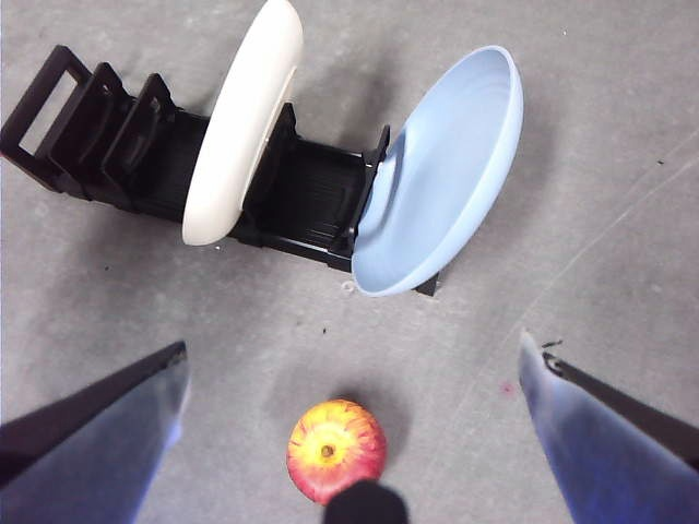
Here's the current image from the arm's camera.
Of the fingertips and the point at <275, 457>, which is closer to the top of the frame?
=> the fingertips
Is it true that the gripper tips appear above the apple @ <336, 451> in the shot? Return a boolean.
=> true
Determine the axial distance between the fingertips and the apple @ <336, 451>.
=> 15.1 cm
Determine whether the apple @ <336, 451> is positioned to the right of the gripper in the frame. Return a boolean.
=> false
